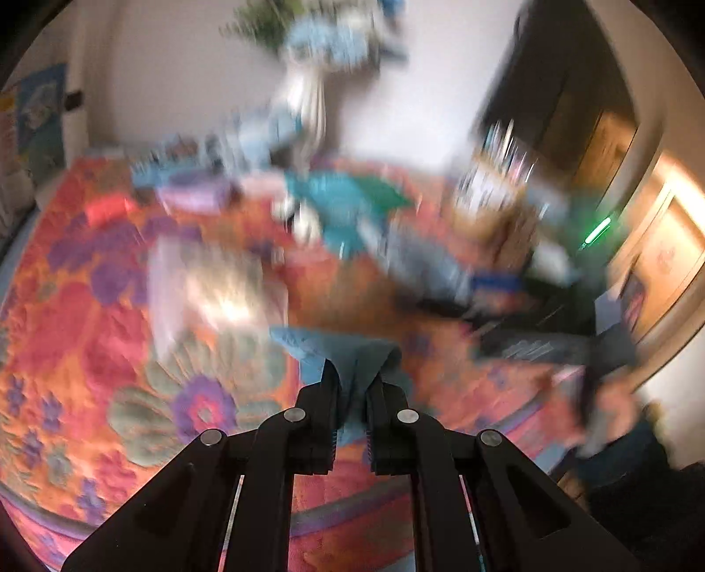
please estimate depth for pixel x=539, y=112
39.1 cm
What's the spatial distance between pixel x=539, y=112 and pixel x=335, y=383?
68.7 cm
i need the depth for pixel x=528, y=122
41.1 cm
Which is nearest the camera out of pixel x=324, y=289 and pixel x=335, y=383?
pixel x=335, y=383
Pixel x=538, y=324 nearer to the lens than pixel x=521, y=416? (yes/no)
yes
